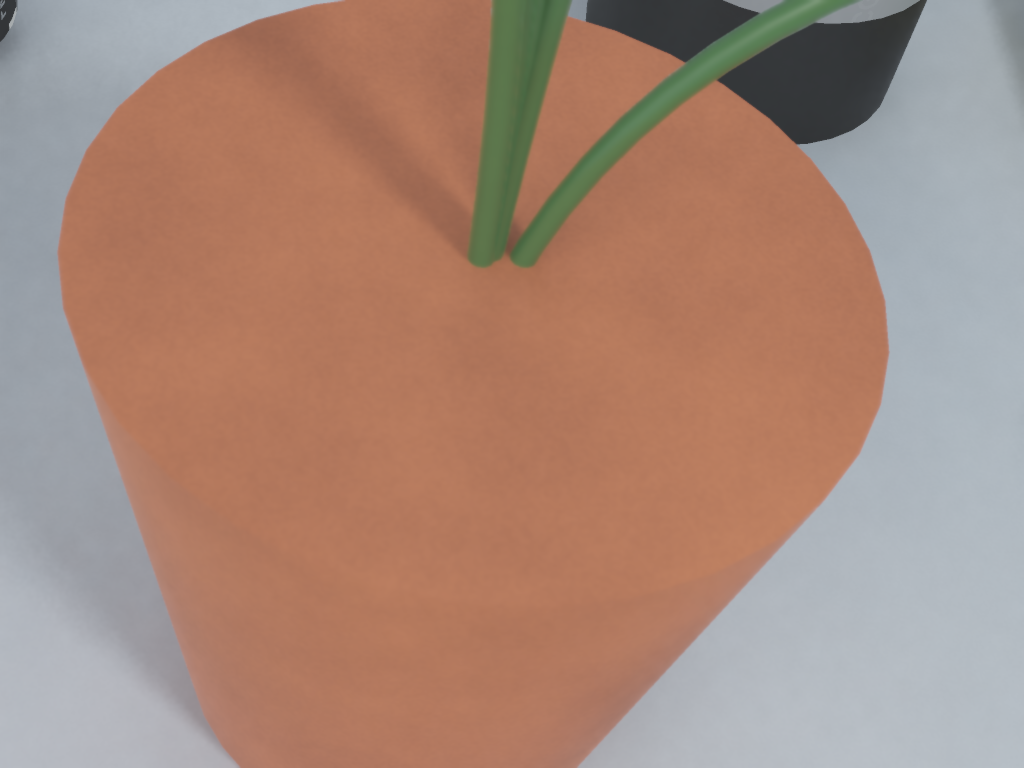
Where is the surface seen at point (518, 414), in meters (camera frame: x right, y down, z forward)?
(0.001, 0.004, 0.206)

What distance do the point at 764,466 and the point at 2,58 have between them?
0.854 feet

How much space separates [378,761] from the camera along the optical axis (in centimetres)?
24.1

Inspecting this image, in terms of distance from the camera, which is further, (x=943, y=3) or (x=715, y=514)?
(x=943, y=3)

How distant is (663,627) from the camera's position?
208 mm

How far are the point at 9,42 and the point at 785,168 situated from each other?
23.1cm

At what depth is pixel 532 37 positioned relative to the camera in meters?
0.192

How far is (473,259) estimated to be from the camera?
0.221m

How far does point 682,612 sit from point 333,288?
6.4 centimetres

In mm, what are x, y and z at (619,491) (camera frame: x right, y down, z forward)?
(14, 14, 201)

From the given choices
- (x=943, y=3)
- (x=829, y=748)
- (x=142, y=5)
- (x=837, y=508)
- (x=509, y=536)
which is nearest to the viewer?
(x=509, y=536)

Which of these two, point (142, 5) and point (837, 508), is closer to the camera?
point (837, 508)

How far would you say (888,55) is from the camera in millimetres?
411

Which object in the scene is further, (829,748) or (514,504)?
(829,748)

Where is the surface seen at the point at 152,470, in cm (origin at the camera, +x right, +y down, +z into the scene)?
(-4.5, 1.1, 19.6)

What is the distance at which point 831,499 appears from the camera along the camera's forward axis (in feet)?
1.127

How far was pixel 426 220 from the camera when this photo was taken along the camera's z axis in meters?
0.227

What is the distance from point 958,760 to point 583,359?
14.3 centimetres

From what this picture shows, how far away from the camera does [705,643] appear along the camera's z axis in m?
0.315

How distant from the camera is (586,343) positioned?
0.216m

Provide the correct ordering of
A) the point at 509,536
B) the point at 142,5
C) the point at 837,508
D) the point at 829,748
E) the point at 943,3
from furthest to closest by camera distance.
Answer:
1. the point at 943,3
2. the point at 142,5
3. the point at 837,508
4. the point at 829,748
5. the point at 509,536

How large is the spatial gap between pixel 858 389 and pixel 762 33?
2.16 inches

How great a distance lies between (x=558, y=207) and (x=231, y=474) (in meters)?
0.058
